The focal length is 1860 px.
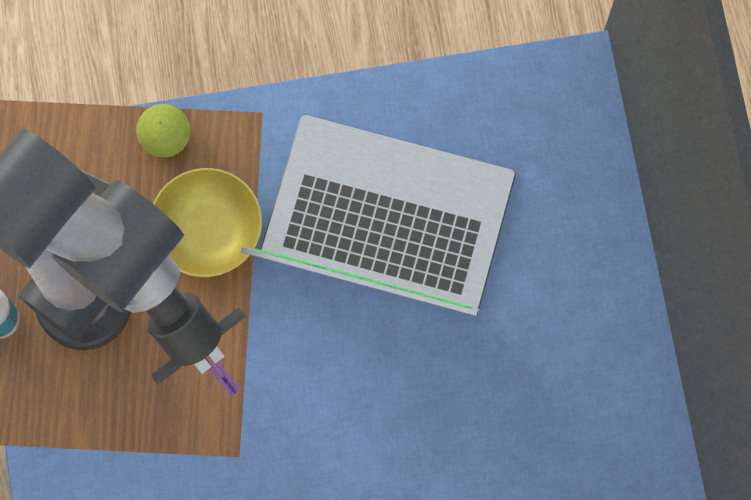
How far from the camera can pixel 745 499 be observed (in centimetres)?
232.8

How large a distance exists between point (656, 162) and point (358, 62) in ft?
3.12

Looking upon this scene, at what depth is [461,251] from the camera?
2648 mm

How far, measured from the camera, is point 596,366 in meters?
2.62

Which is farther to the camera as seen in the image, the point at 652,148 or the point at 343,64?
the point at 343,64

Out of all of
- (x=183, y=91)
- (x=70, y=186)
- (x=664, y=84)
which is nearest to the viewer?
(x=70, y=186)

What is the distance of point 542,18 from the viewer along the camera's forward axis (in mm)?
3387

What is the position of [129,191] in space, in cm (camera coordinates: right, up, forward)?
(-27.3, 6.5, 206.6)

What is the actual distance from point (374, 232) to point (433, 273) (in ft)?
0.34

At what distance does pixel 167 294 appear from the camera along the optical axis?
2.11 meters

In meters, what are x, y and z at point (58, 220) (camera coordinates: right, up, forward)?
(-0.335, 0.031, 1.966)

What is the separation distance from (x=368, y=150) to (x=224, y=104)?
0.732ft

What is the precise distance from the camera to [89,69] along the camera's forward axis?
336.3 cm

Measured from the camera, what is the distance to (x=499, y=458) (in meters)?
2.59

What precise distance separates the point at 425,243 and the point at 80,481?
58.8cm

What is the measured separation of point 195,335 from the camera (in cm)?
215.4

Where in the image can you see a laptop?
[388,214]

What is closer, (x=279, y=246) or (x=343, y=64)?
(x=279, y=246)
